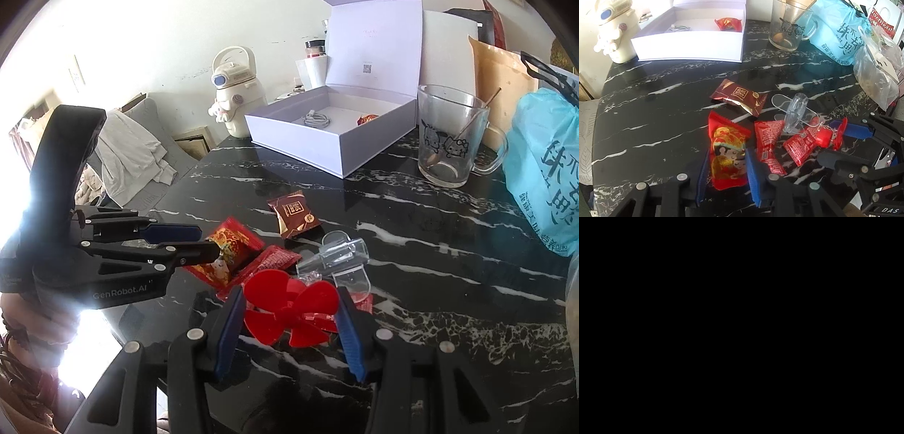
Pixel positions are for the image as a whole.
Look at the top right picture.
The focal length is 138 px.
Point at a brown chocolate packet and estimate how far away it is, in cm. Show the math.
Position in the image: (739, 96)
Edge pixels: (718, 87), (763, 106)
Span in the image = √((763 - 718)² + (106 - 87)²) = 49 px
Real span ≈ 6.8 cm
Depth = focal length · real span / span in the image = 138 · 6.8 / 49 = 19.2 cm
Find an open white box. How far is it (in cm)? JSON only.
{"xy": [692, 36], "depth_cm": 19.5}
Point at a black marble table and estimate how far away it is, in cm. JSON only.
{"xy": [654, 115], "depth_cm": 17.5}
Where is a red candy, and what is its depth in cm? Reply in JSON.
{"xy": [728, 24], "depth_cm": 27.6}
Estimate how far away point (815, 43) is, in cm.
28.5
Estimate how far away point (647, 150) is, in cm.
14.8
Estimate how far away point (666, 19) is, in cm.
29.6
